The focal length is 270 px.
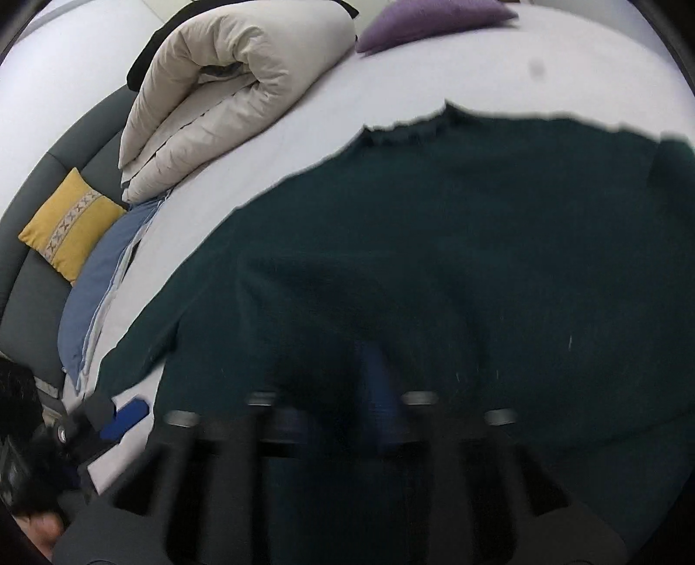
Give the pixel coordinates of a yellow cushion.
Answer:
(70, 226)

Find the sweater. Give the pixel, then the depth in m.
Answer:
(435, 239), 0.139 m

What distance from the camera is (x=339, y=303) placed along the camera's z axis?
0.492ft

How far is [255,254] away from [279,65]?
15.18 inches

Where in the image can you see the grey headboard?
[31, 313]

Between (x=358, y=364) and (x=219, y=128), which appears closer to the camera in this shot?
(x=358, y=364)

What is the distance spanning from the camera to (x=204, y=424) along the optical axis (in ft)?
0.203

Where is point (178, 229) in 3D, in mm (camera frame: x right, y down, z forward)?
(-321, -100, 447)

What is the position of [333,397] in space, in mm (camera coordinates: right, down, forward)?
(-5, 57, 123)

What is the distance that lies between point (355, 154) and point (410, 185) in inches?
3.32

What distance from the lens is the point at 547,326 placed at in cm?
8.6

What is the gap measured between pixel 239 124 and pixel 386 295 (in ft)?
1.745

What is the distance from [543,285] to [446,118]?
0.555ft

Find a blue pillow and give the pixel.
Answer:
(100,287)

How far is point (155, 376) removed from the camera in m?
0.238

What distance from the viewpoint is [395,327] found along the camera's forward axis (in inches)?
4.99

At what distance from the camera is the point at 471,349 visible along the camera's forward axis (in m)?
0.102

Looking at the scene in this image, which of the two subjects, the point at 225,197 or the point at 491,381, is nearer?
the point at 491,381

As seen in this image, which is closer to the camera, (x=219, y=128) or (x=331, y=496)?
(x=331, y=496)

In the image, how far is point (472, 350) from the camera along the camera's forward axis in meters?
0.101

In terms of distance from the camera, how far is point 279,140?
0.390 m
